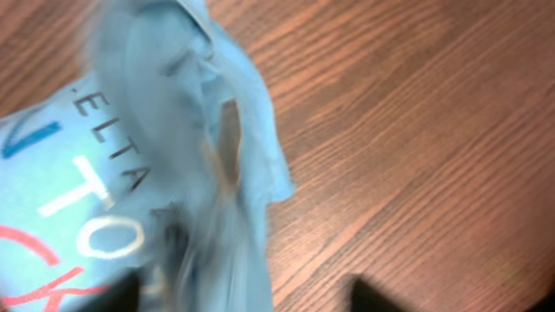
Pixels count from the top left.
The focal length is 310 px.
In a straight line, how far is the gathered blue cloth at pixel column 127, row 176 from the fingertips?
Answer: Something like 10.4 centimetres.
